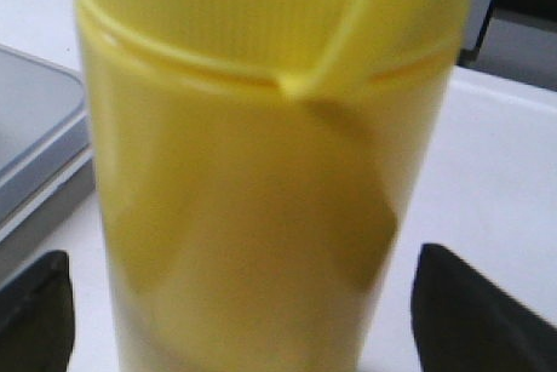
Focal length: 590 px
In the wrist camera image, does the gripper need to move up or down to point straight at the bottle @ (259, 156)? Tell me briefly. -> Up, in the image.
